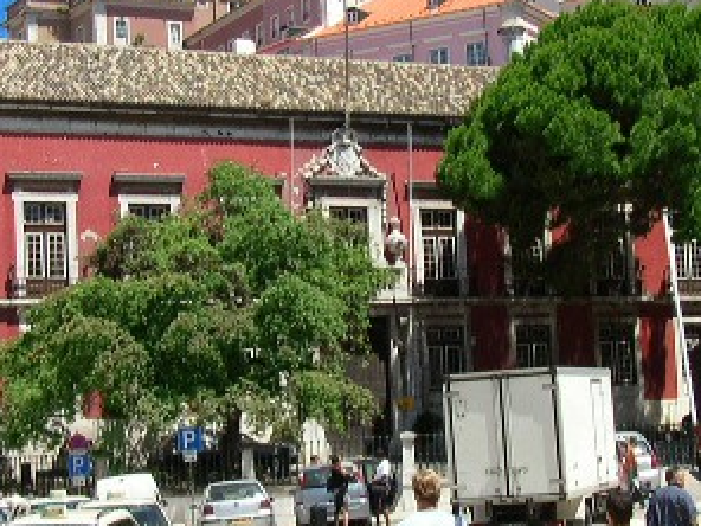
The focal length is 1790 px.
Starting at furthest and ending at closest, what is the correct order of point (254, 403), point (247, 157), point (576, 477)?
point (247, 157), point (254, 403), point (576, 477)

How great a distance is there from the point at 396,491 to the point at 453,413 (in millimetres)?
11076

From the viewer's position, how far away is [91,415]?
46736 millimetres

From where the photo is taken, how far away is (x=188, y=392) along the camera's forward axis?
42671 millimetres

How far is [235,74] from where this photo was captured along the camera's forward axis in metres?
53.6

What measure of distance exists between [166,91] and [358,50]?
25210 mm

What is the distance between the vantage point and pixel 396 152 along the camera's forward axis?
53646 millimetres

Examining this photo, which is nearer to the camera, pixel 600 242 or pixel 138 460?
pixel 138 460

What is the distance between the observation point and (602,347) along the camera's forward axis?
56067 mm

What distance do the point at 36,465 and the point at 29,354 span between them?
3.42 meters

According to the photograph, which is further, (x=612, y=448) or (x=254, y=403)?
(x=254, y=403)

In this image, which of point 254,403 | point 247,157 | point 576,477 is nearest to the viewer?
point 576,477

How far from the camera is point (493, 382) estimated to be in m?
29.5

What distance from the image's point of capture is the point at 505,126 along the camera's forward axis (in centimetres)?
4934

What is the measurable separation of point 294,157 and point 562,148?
8.63 metres

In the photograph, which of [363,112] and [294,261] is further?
[363,112]

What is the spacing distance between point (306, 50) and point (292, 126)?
25.4 m

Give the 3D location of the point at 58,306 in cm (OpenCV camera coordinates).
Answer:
(-711, 107, 4320)

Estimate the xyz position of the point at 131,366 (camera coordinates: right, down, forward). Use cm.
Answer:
(-512, 241, 4160)

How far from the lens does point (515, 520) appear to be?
1159 inches

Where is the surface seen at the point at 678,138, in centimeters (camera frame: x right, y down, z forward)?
(856, -325, 4715)

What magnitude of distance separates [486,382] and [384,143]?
2457cm

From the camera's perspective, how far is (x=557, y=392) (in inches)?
1133
